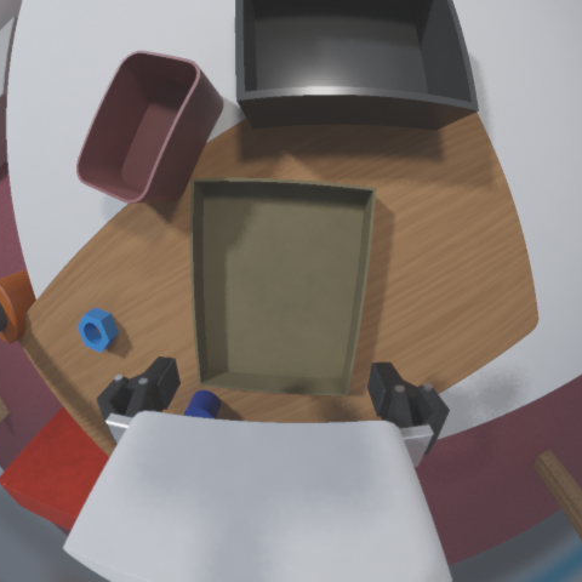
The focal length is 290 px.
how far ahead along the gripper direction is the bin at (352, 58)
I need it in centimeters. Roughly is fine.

11 cm or so.

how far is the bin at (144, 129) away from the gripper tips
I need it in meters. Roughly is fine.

0.23 m, roughly.

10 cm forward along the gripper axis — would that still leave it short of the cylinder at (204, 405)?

No

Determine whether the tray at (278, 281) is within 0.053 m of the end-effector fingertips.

No

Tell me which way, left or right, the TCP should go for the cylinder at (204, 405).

Going by the photo, left.

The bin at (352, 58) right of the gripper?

Yes

